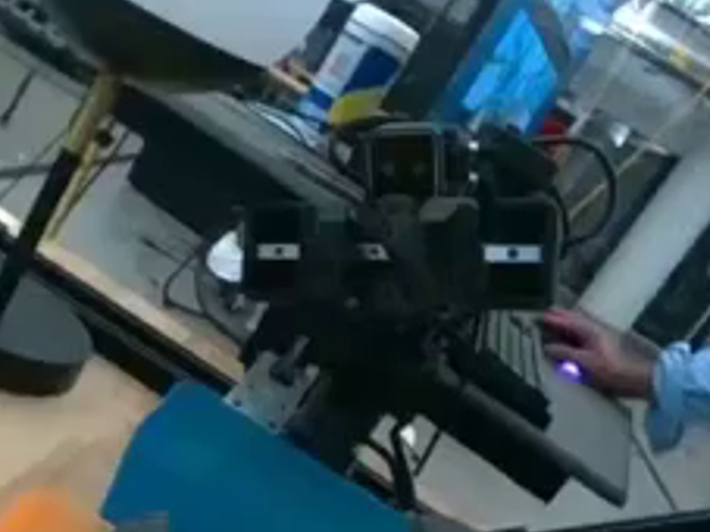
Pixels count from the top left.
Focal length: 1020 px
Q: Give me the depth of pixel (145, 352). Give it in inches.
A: 30.4 inches
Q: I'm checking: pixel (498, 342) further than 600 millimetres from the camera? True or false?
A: true
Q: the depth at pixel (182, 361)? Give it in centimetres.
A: 80.2 centimetres
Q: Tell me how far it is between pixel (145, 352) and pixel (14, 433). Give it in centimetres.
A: 20.1 centimetres
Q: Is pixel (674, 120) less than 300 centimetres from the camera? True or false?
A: false
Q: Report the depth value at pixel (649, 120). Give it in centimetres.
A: 479.4 centimetres
